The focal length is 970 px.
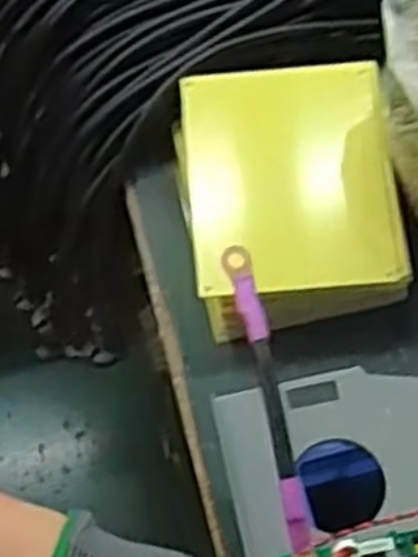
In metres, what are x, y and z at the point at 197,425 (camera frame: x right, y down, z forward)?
(-0.007, 0.097, 0.634)

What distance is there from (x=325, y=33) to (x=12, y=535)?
487 millimetres

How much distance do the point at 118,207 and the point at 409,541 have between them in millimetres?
337

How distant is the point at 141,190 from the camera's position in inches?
27.84

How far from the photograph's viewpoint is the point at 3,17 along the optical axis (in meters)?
0.77

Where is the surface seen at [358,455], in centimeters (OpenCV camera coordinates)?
(8.7, 10.3, 55.8)

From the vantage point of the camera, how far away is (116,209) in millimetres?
728

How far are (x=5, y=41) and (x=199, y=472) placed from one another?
35.9cm

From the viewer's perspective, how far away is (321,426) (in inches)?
21.54

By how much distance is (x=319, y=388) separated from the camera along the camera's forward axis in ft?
1.82

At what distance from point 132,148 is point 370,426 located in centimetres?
27.7

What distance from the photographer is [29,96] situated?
2.506 ft

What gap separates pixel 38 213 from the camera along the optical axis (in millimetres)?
810

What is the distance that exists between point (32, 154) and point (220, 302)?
0.764 feet

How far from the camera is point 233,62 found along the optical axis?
2.241ft

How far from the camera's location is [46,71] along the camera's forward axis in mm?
735

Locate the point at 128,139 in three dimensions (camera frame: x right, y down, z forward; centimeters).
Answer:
(-5.5, -9.3, 69.9)
